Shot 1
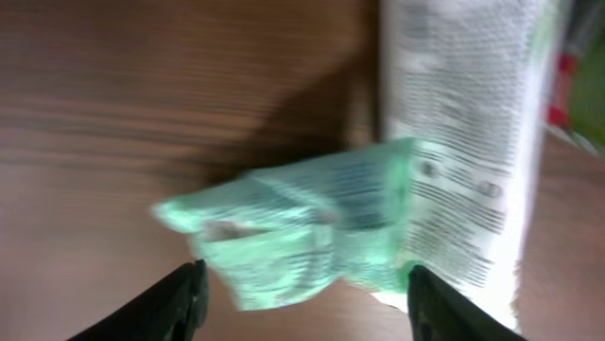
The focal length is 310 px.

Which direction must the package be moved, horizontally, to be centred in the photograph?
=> Left
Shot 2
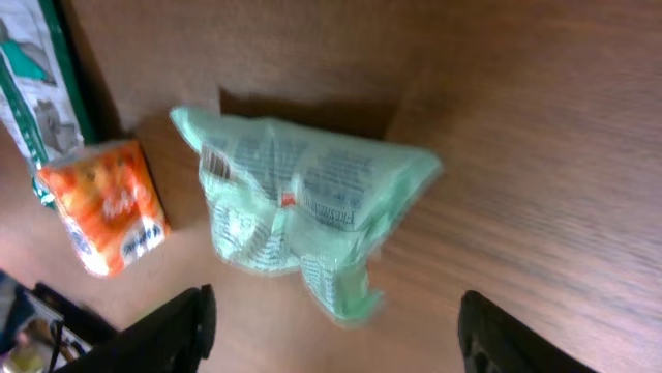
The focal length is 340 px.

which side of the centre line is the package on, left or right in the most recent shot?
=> Left
